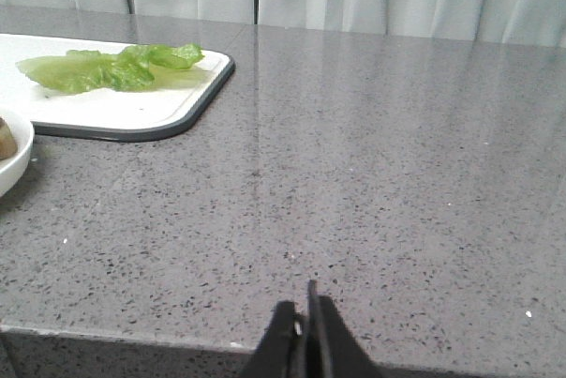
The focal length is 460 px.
Q: lateral offset of the lettuce seen at <108, 68> from the end effector's fingertips. Round it. -> Left by 18 cm
Give the along-axis distance from the fingertip plane to the lettuce seen at <108, 68>. Round it. -> Approximately 34 cm
